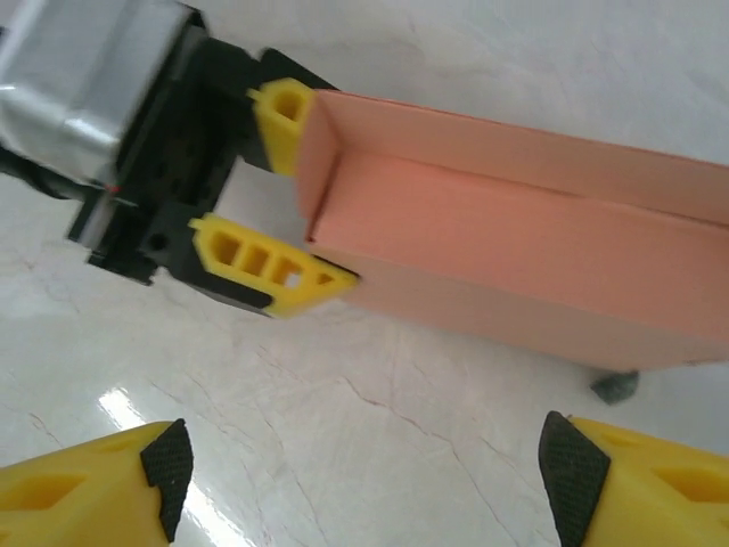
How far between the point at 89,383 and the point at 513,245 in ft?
0.858

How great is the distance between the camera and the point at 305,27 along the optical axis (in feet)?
1.061

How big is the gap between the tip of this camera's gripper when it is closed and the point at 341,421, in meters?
0.164

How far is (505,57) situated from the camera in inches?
11.73

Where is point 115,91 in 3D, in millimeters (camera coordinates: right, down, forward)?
(-55, -41, 99)

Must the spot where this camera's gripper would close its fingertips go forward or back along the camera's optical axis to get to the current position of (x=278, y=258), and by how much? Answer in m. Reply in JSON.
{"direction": "forward", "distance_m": 0.069}

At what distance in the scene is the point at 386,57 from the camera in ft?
1.013

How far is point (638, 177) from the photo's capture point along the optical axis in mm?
123

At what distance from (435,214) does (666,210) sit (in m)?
0.071

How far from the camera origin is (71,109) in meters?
0.097

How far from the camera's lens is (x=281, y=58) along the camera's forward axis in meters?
0.168

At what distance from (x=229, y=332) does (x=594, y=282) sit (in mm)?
203

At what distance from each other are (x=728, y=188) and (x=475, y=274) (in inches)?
2.75

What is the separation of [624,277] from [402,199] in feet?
0.243

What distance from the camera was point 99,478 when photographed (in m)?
0.067

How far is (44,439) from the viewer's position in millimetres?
266

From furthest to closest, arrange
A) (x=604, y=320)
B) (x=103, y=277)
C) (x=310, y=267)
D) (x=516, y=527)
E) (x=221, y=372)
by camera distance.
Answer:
(x=103, y=277), (x=221, y=372), (x=516, y=527), (x=310, y=267), (x=604, y=320)

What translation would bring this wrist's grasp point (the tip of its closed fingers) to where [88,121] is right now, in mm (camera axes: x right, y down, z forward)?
(-62, -69, 6)

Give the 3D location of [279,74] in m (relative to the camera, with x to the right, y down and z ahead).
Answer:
(-0.030, -0.075, 0.167)

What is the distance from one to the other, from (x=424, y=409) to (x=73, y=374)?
21.5cm

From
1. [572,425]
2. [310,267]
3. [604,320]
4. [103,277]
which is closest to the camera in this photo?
[572,425]

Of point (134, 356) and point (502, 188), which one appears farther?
point (134, 356)

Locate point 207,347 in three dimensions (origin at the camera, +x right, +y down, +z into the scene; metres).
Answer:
(-0.091, 0.043, 0.269)

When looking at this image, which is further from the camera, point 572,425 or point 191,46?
point 191,46

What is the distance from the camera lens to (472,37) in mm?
305

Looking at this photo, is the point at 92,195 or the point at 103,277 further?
the point at 103,277

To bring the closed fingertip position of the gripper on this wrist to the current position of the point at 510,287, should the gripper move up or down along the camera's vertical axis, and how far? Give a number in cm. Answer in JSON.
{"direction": "up", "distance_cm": 3.1}
